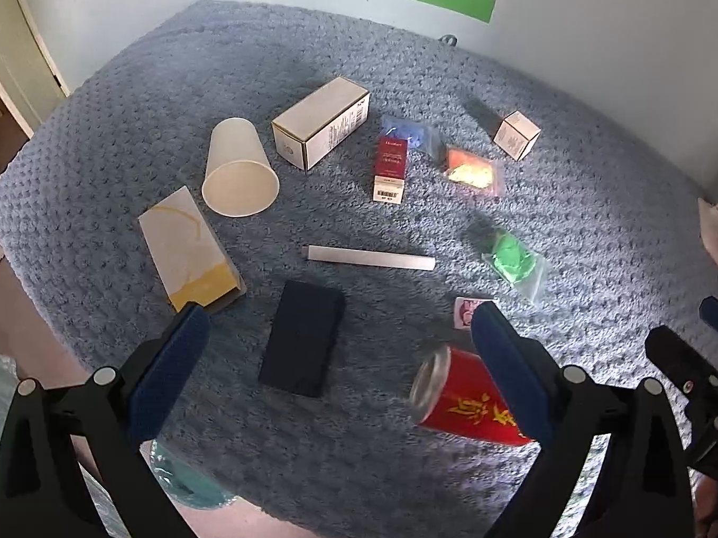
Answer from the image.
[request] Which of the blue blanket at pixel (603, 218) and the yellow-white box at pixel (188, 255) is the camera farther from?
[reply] blue blanket
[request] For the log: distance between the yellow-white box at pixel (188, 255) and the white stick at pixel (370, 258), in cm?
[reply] 15.3
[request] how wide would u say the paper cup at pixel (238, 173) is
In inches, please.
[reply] 2.4
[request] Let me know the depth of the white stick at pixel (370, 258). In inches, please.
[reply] 10.8
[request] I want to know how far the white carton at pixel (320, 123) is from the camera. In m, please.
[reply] 0.300
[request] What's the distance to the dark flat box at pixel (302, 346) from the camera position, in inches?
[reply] 8.8
